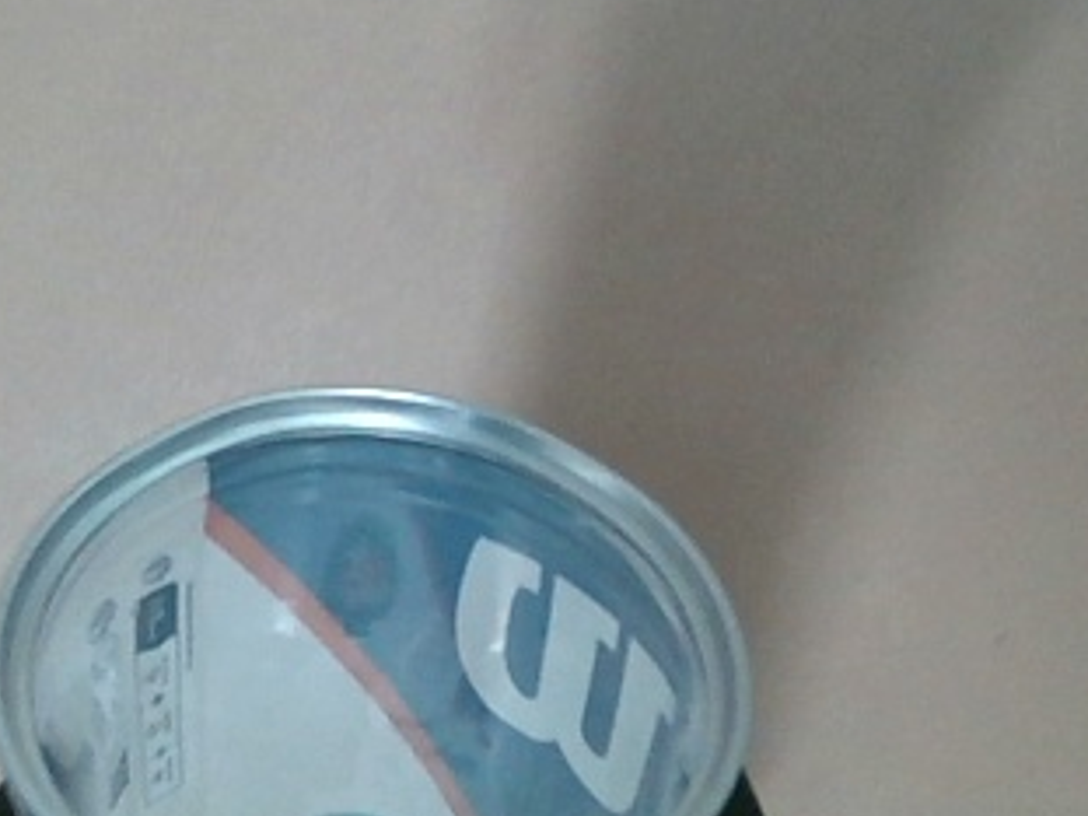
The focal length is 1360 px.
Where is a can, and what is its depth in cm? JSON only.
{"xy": [372, 688], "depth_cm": 18.1}
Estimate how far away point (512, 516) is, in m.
0.168
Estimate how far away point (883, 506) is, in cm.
30.8
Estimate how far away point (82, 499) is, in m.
0.153
